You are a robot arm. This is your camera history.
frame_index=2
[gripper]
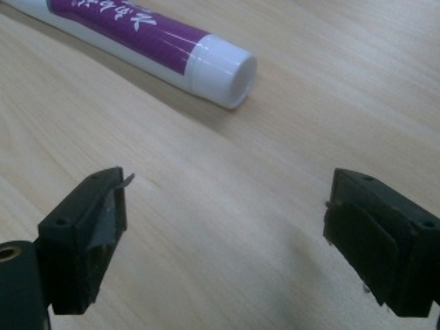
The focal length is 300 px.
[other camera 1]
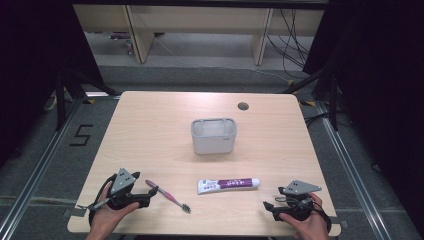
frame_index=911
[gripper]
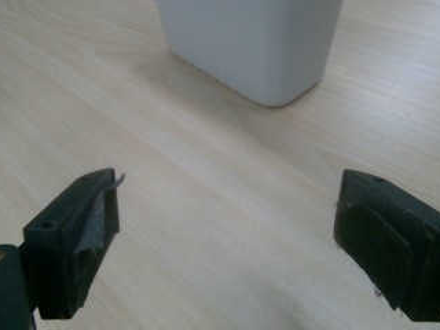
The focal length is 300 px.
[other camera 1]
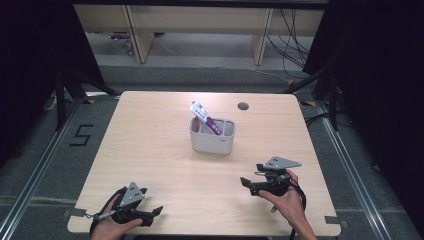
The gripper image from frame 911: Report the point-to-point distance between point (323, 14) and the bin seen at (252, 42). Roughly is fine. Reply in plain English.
Going straight from point (323, 14) to the bin seen at (252, 42) covers 2 inches.
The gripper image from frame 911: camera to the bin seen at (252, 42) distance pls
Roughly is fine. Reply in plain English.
The image puts the bin seen at (252, 42) at a depth of 8 inches.
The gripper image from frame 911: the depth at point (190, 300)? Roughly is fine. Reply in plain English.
The distance between the lens and point (190, 300) is 6 inches.
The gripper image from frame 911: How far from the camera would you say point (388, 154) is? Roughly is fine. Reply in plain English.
The estimated depth of point (388, 154) from the camera is 8 inches.
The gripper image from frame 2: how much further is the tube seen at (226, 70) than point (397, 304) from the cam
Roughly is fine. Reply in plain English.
The range offset of the tube seen at (226, 70) beyond point (397, 304) is 2 inches.
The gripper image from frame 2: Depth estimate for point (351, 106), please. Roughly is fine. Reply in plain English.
Point (351, 106) lies at roughly 6 inches from the camera.
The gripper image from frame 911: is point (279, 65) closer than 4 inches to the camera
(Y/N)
N
